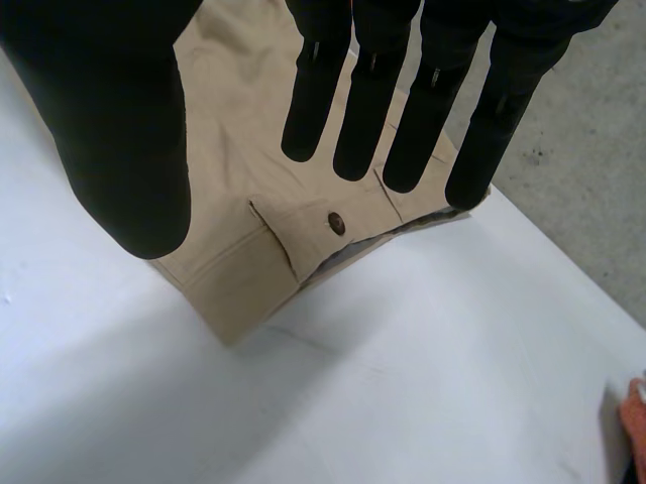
farther target (point (x=248, y=196), point (x=461, y=247)):
point (x=461, y=247)
Distance (point (x=248, y=196), point (x=510, y=204)):
48.6 centimeters
camera range to point (x=551, y=439):
28.5 centimeters
